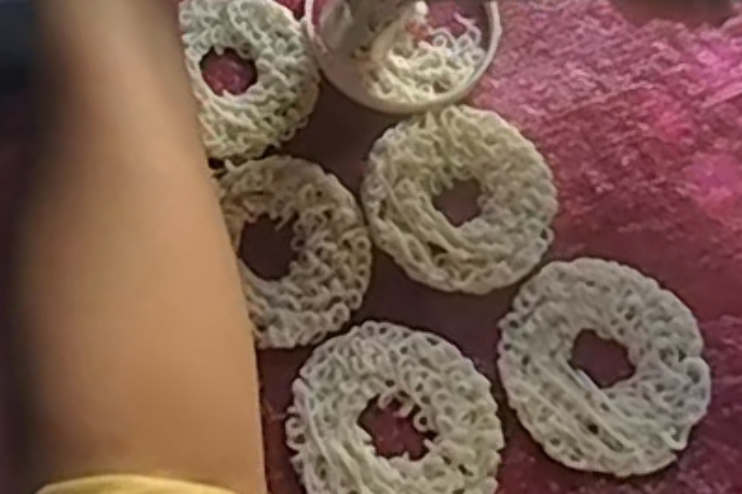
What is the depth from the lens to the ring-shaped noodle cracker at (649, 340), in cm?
41.0
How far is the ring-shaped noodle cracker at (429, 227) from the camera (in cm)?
44.1
